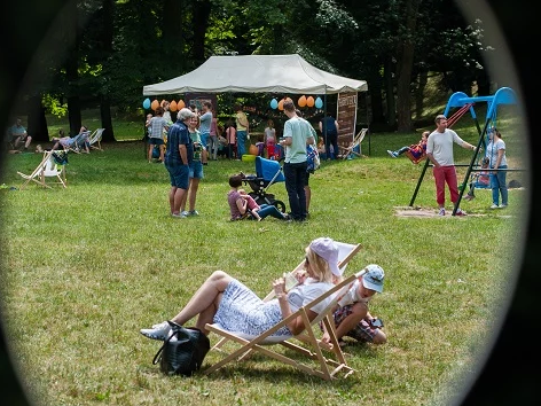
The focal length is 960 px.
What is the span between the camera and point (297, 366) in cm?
707

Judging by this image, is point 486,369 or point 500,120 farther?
point 500,120

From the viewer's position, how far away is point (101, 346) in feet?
26.3

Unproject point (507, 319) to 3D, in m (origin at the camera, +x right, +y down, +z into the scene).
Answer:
(0.37, 0.18, 1.52)

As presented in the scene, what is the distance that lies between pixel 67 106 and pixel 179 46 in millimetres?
6612

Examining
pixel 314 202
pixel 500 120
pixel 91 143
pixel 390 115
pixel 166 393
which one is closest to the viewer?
pixel 166 393

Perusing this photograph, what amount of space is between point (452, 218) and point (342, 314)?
7.69 m

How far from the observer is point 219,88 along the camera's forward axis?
24931 mm

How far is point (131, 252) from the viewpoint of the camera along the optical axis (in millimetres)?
12560

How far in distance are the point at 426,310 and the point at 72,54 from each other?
24.9 meters

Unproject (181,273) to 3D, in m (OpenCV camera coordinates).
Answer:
(-1.03, 0.82, 11.17)

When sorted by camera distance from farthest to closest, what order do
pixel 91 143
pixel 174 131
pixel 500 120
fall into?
pixel 91 143 > pixel 500 120 > pixel 174 131

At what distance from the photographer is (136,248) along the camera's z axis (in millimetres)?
12881

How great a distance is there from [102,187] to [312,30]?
18283 millimetres

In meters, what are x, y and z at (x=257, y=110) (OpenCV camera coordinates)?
(-0.45, -3.14, 32.69)

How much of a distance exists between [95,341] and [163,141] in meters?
17.1

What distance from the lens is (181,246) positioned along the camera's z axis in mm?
13004

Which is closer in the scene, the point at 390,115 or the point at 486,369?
the point at 486,369

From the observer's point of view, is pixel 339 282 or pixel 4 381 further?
pixel 339 282

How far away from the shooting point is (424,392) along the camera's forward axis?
6.93 metres

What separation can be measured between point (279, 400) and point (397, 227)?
816cm

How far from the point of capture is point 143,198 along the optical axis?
18134 millimetres

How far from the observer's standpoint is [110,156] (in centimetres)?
2745
